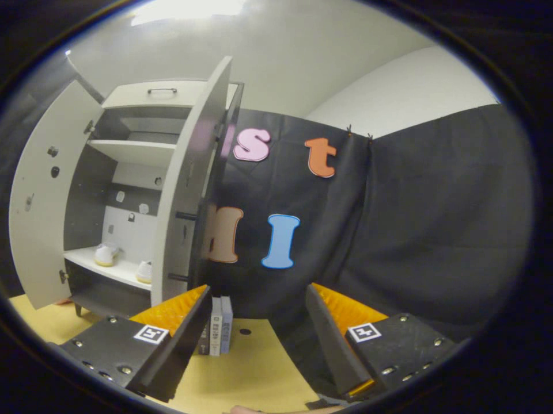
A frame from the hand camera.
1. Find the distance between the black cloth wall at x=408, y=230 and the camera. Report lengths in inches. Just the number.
28.7
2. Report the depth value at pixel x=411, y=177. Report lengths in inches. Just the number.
30.5
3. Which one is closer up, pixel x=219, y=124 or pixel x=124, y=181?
pixel x=219, y=124
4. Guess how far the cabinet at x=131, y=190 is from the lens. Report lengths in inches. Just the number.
24.8
